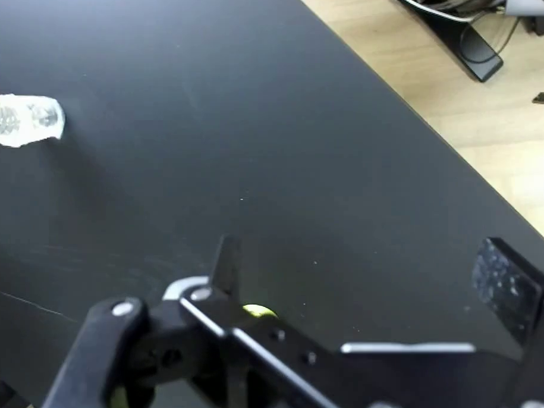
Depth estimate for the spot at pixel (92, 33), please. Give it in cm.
approximately 51.0 centimetres
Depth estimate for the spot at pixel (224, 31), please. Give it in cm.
approximately 48.7 centimetres
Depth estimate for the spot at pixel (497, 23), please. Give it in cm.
approximately 112.2 centimetres
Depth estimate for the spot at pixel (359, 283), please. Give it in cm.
approximately 54.5 centimetres
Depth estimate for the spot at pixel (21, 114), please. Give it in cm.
approximately 47.4 centimetres
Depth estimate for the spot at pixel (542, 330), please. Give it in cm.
approximately 9.3 centimetres
